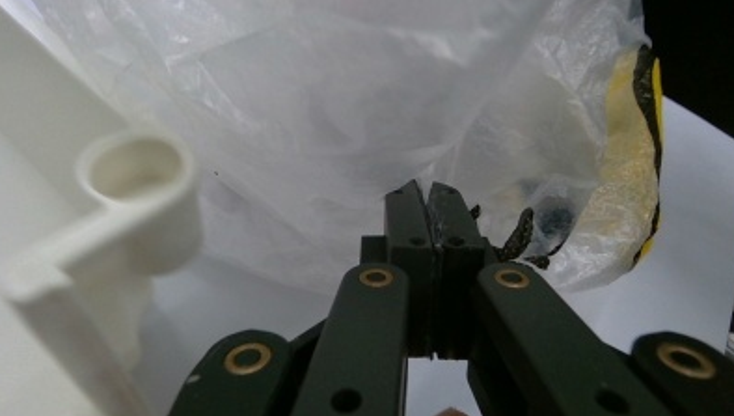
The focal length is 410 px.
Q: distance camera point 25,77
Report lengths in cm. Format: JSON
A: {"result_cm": 10.6}
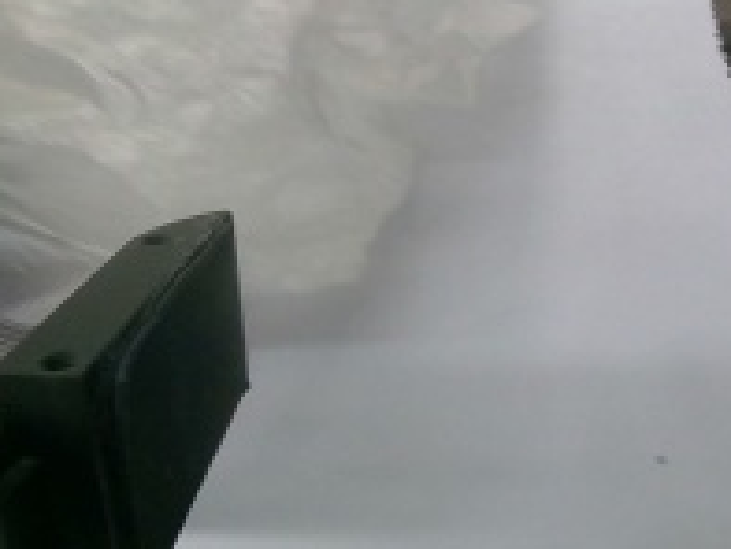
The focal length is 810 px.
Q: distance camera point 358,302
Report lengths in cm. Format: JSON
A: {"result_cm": 20.7}
